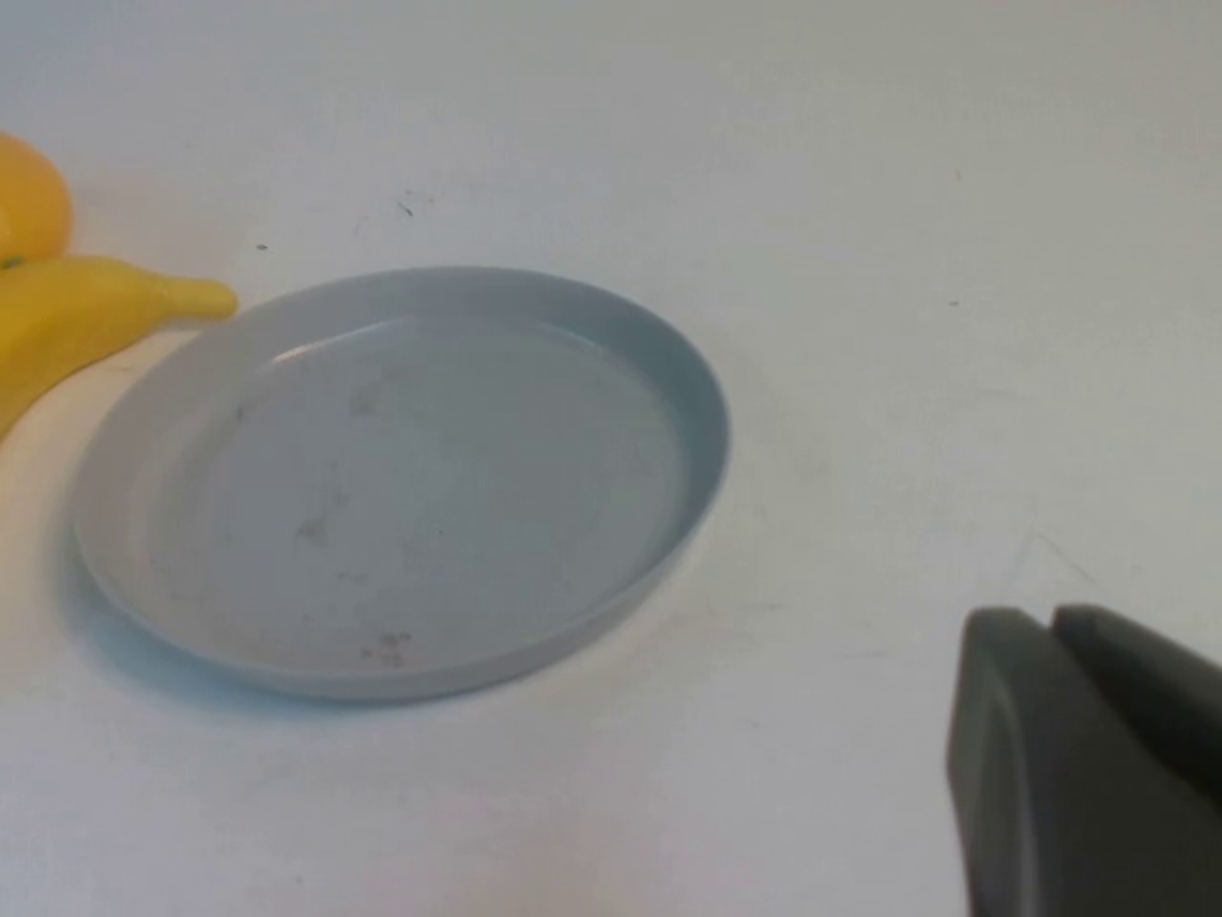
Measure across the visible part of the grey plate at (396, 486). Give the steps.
Actual span ~ 18.0 cm
Edges: (76, 531), (726, 438)
Span in pixels = sqrt((726 - 76)**2 + (531 - 438)**2) = 657 px
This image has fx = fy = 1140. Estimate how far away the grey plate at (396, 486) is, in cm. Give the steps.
Depth = focal length * actual span / span in pixels = 1140 * 18.0 / 657 = 31.2 cm
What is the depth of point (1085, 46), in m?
0.587
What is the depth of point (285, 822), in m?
0.255
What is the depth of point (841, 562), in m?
0.313
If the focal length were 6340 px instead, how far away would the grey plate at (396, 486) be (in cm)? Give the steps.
Depth = focal length * actual span / span in pixels = 6340 * 18.0 / 657 = 173.7 cm
